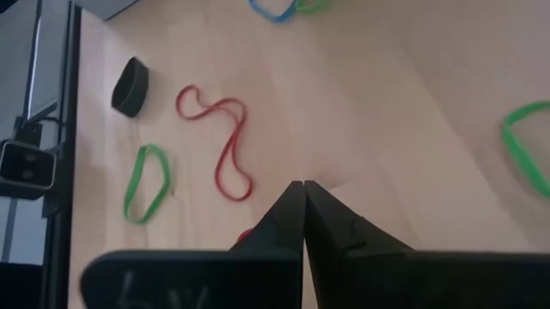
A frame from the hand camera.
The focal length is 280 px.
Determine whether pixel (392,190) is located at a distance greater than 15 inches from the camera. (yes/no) no
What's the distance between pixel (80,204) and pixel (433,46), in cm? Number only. 33.3
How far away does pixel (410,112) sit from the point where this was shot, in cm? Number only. 18.2
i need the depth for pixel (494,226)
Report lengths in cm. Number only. 14.6
